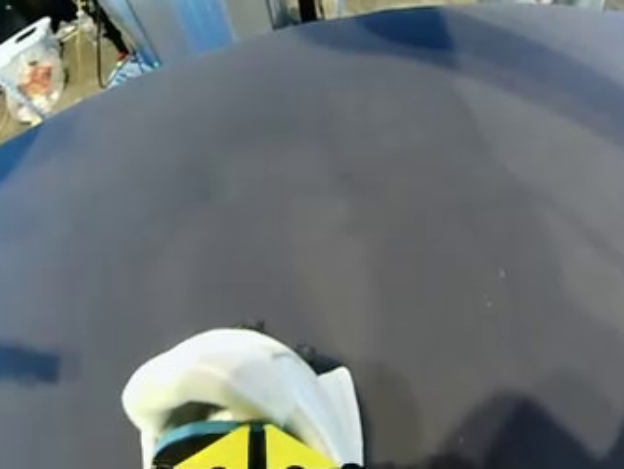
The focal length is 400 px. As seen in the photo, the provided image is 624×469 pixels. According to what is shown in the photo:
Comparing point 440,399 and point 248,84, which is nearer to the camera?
point 440,399

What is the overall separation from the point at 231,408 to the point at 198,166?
20.2 cm

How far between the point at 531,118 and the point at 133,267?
32.3cm

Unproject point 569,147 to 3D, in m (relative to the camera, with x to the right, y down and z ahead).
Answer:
(0.206, -0.073, 0.260)

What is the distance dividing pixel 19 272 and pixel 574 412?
409 millimetres

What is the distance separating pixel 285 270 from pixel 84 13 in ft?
7.355

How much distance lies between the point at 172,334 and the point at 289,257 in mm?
85

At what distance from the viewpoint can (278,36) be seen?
0.339m

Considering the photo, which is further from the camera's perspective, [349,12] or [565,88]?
[349,12]

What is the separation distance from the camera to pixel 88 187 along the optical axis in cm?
28.1

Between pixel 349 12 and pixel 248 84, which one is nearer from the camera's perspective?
pixel 248 84

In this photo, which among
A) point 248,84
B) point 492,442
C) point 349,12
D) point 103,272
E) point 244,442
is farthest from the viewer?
point 349,12

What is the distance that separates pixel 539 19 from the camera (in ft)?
1.113

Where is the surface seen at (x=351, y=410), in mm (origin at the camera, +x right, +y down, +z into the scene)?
(22, 88, 185)

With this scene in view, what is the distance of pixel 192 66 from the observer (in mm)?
332

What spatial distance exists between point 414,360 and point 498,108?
8.16 inches

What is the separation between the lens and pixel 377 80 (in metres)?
0.300

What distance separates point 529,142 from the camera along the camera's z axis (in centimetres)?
26.4

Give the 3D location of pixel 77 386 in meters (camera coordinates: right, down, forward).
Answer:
(-0.151, 0.097, 0.209)

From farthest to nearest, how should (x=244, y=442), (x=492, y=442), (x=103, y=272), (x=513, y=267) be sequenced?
(x=103, y=272) → (x=513, y=267) → (x=492, y=442) → (x=244, y=442)

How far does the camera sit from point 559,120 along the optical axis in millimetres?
273

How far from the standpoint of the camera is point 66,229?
0.265 meters

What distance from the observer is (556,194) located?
0.243m
